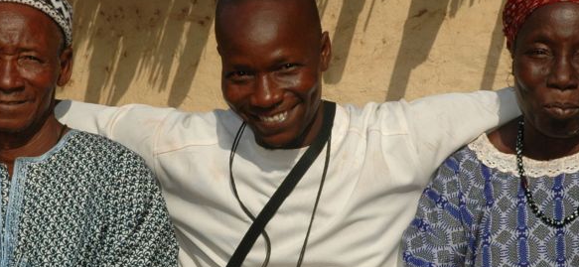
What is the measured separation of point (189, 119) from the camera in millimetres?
3845

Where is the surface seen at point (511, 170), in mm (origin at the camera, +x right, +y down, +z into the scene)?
(662, 109, 3495)

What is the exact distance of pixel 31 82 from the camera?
352 cm

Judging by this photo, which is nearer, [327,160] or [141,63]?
[327,160]

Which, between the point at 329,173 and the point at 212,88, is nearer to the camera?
the point at 329,173

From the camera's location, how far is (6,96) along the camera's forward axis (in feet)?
11.5

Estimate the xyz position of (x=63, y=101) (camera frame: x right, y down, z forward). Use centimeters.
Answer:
(-78, -11, 408)

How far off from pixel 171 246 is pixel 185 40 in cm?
224

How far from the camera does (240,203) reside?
3.66 m

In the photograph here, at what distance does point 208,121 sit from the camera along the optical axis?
3825 millimetres

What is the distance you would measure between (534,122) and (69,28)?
4.78ft

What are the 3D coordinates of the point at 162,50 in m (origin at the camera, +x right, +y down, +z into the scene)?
(-0.61, -0.40, 5.70)

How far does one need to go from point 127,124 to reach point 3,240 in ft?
2.01

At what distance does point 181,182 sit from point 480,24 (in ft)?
6.39

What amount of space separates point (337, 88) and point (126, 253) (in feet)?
7.01

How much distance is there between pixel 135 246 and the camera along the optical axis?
347cm

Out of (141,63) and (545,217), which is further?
(141,63)

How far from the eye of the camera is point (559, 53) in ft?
10.8

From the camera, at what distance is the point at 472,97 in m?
3.70

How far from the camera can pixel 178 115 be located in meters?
3.88

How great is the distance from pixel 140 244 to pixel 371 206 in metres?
0.72
